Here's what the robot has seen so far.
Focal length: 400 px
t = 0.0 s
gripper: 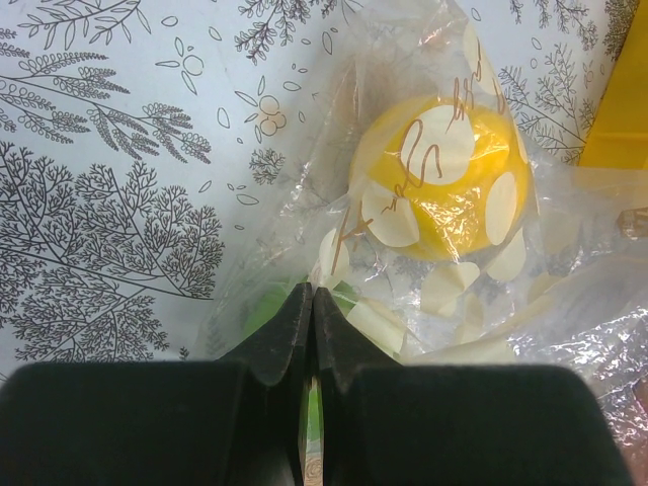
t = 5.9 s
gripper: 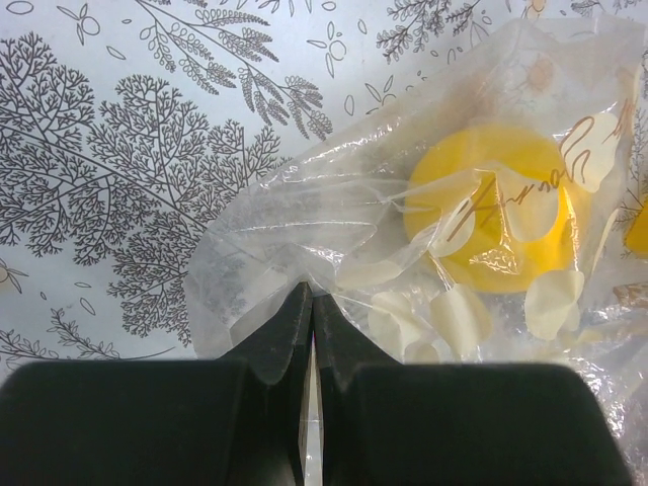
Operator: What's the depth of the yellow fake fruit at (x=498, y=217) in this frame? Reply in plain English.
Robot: I'd say 15.7 cm.
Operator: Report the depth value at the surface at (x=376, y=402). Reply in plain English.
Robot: Roughly 3.2 cm from the viewpoint.
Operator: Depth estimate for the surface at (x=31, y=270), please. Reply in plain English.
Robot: Looks like 15.1 cm.
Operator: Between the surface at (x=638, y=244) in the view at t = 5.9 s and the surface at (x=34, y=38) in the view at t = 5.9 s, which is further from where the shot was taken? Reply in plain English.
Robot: The surface at (x=638, y=244) in the view at t = 5.9 s sits farther back.
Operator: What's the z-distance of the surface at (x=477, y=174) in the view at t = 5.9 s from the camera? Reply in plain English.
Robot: 16.2 cm.
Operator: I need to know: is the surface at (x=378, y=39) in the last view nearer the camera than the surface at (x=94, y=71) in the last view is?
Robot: no
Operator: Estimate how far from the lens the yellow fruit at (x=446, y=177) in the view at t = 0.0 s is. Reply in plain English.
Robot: Around 13.7 cm.
